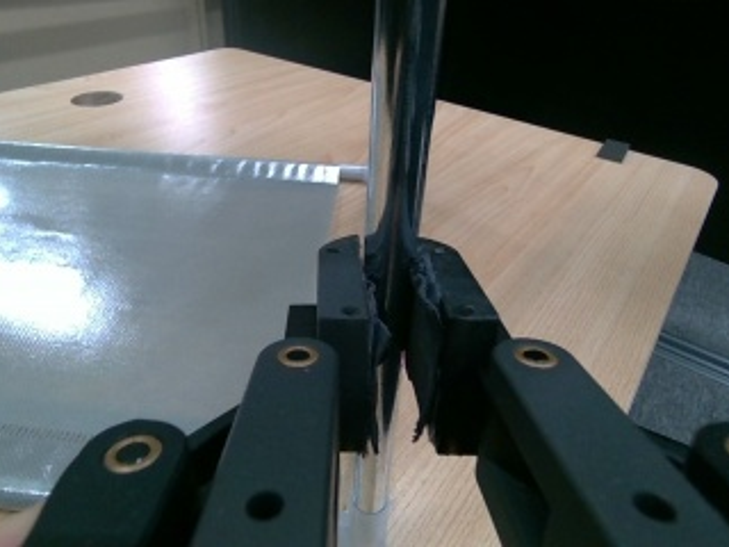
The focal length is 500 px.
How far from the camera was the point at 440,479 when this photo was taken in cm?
17.7

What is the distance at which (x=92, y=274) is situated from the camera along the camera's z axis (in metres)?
0.26

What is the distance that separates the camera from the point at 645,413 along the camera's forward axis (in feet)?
3.51

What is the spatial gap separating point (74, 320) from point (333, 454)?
0.22m

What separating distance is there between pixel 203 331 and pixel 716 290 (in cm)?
160.8

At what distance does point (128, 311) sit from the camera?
9.24 inches

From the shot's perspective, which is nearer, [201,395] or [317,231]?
[201,395]

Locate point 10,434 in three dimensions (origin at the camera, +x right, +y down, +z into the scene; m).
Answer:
(-0.133, 0.060, 0.176)

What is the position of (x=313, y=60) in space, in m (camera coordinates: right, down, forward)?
(-0.153, -0.628, 1.447)

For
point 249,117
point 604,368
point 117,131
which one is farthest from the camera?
point 249,117

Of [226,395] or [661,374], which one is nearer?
[226,395]

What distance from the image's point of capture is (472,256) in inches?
11.61

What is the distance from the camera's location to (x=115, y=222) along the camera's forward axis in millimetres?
297

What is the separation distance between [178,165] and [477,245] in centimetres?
22.4

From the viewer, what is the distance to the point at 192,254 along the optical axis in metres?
0.28

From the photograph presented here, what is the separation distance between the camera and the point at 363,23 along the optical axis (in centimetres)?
130.5

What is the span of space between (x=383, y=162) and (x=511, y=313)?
0.620ft

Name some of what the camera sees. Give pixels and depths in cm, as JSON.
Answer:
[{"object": "silver sheet", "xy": [21, 283], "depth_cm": 24.4}, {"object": "shiny metal post", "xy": [406, 112], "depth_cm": 7.8}]
